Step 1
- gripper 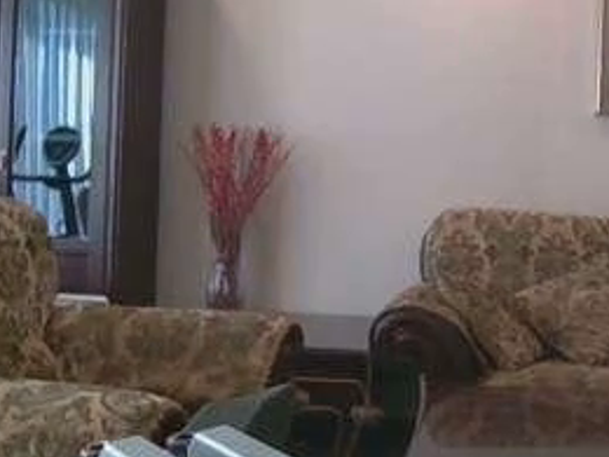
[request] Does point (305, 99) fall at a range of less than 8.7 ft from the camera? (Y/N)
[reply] N
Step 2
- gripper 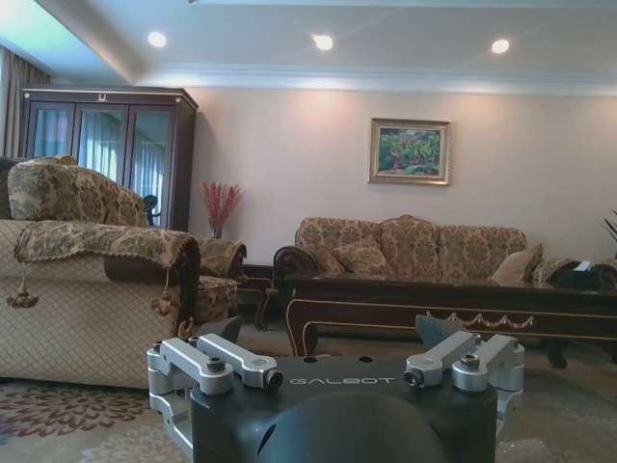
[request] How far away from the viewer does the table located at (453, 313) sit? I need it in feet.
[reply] approx. 5.1 ft
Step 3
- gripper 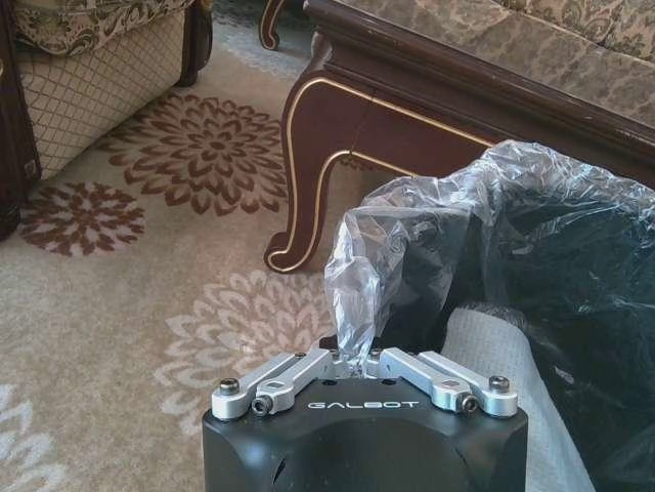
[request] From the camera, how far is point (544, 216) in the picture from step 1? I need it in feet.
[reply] approx. 10.5 ft
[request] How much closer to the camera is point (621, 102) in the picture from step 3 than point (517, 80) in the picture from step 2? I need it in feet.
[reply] 10.0 ft
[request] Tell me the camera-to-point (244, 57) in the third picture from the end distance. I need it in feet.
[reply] approx. 12.0 ft
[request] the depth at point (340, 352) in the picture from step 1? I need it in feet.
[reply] approx. 9.1 ft
